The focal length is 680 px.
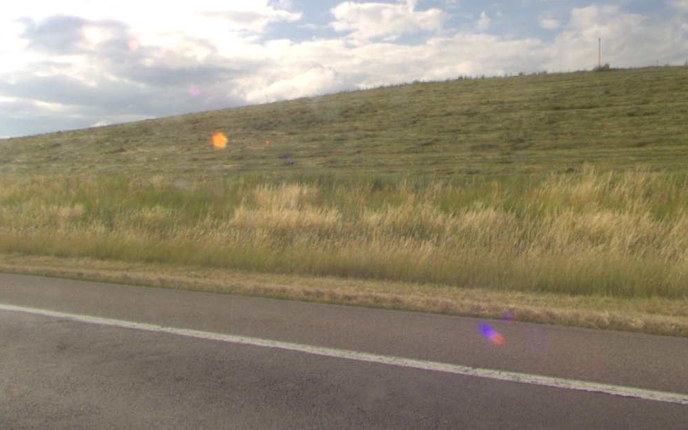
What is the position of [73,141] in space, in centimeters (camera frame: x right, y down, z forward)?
(-2855, -752, 7186)

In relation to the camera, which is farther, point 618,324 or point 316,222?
point 316,222

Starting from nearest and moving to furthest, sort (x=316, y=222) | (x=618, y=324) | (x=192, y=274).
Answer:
(x=618, y=324) < (x=192, y=274) < (x=316, y=222)

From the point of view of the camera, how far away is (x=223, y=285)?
12.2 meters

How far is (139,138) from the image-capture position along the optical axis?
6729cm

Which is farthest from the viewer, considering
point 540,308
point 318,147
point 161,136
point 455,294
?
point 161,136

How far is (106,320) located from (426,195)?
47.7 ft

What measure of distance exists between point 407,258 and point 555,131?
28204mm

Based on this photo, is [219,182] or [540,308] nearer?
[540,308]

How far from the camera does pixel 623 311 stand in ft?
32.2

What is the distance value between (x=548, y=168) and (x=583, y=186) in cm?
673

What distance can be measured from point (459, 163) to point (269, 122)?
112 feet

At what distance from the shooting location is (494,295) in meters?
11.5

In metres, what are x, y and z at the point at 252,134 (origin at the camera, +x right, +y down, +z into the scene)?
(-7.87, -6.65, 58.47)

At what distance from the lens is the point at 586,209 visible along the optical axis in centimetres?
1965

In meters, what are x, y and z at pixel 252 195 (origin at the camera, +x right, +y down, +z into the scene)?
(-3.77, -0.80, 27.97)

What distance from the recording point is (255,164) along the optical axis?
4082cm

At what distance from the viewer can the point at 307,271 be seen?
14461 millimetres

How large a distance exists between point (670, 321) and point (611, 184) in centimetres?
1436

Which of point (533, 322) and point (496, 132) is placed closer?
point (533, 322)

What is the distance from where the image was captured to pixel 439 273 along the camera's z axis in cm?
1303

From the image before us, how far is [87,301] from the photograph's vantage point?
34.6 feet

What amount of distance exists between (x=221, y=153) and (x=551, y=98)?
27367 mm
